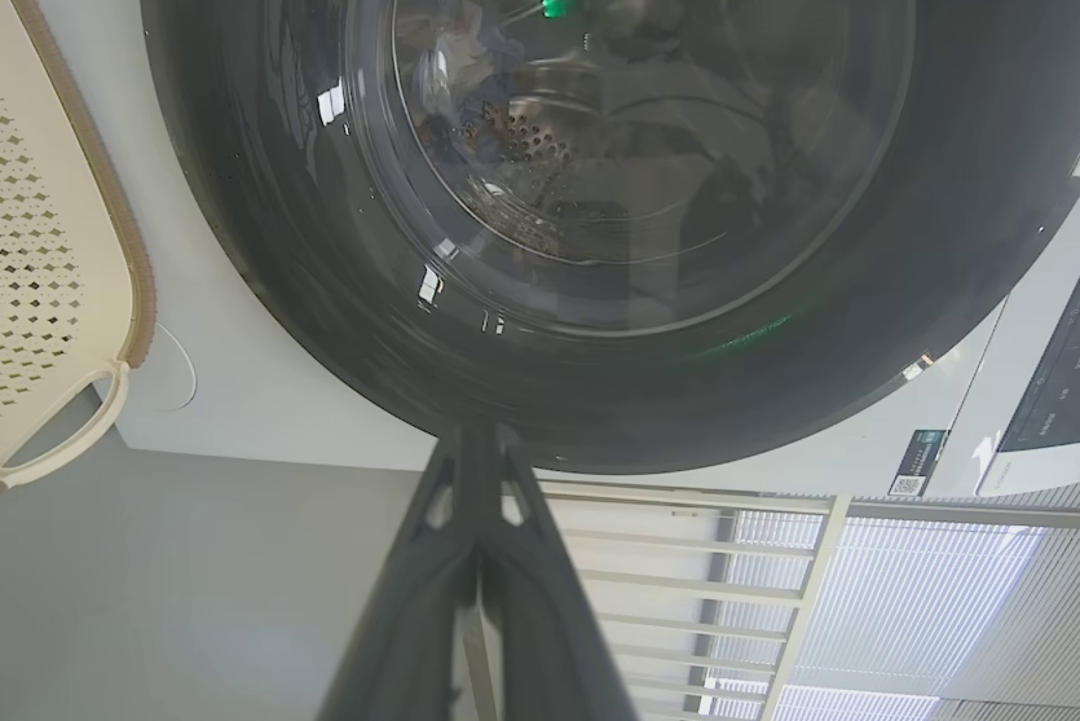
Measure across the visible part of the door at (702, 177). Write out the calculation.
True size ≈ 44.2 cm
Edges: (189, 177), (1070, 177)
Size in the image = 1070 − 189 = 881 px
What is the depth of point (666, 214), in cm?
36.5
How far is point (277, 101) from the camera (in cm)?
33.1
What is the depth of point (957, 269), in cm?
31.5
